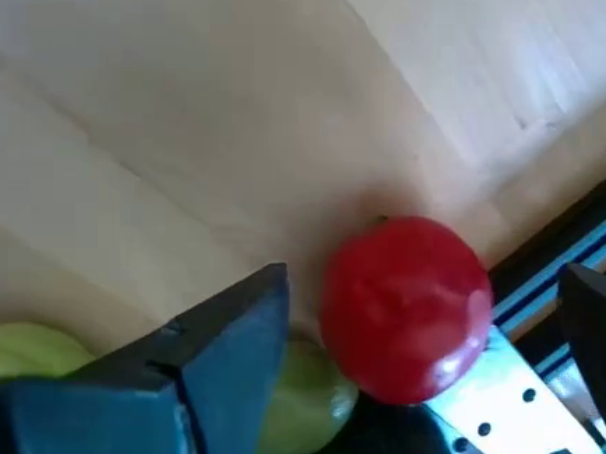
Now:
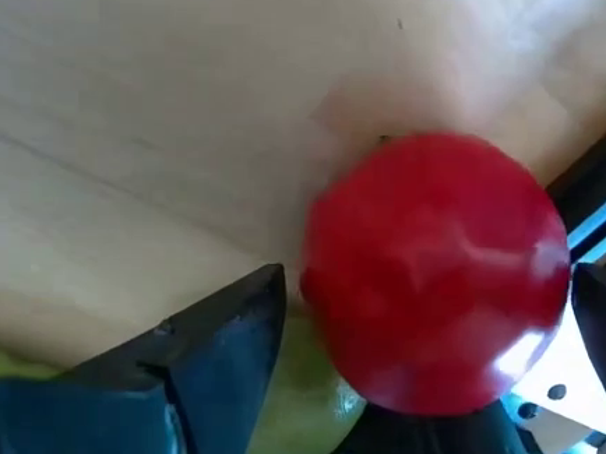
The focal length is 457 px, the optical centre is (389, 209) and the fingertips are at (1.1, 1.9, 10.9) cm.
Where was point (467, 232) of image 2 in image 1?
[434, 278]
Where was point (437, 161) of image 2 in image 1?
[419, 232]
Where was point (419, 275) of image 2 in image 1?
[402, 299]
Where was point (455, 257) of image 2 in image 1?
[426, 290]
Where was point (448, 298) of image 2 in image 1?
[420, 314]
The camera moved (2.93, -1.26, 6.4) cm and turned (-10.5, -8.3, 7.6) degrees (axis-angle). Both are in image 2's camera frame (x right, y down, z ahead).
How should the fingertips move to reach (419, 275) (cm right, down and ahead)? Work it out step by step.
Same point in image 1: (402, 299)
Lens distortion: small
Corrected for the turn = (402, 299) rotated by (10.5, 8.3, -7.6) degrees = (474, 208)
Shift in y = 208 − 275 = -67 px
Pixels from centre = 208 − 209 = -1 px
Depth = (focal length × move down − pixels from centre × move ahead) ÷ shift = (457 × (-1.26) − (-1) × 6.4) ÷ (-67) = (-575.82 − (-6.4)) ÷ (-67) = -569.42 ÷ (-67) = 8.5 cm
Right of the camera = (x − centre x) × depth ÷ focal length = (419 − 389) × 8.5 ÷ 457 = 0.6 cm
Down from the camera = (y − centre y) × depth ÷ focal length = (275 − 209) × 8.5 ÷ 457 = 1.2 cm
Offset = (right, down, depth) − fingertips = (0.6, 1.2, 8.5) − (1.1, 1.9, 10.9) = (-0.5, -0.7, -2.4) cm
Is that point where the fingertips would close? maybe
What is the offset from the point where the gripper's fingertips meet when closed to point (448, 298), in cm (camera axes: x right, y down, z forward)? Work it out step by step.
Same point in image 1: (420, 314)
Lens distortion: small
Corrected for the turn = (420, 314) rotated by (10.5, 8.3, -7.6) degrees = (494, 221)
Shift in y = 221 − 298 = -77 px
Pixels from centre = 221 − 209 = 12 px
Depth = (focal length × move down − pixels from centre × move ahead) ÷ shift = (457 × (-1.26) − 12 × 6.4) ÷ (-77) = (-575.82 − 76.8) ÷ (-77) = -652.62 ÷ (-77) = 8.5 cm
Right of the camera = (x − centre x) × depth ÷ focal length = (448 − 389) × 8.5 ÷ 457 = 1.1 cm
Down from the camera = (y − centre y) × depth ÷ focal length = (298 − 209) × 8.5 ÷ 457 = 1.7 cm
Offset = (right, down, depth) − fingertips = (1.1, 1.7, 8.5) − (1.1, 1.9, 10.9) = (0.0, -0.2, -2.4) cm
Is that point where the fingertips would close? maybe
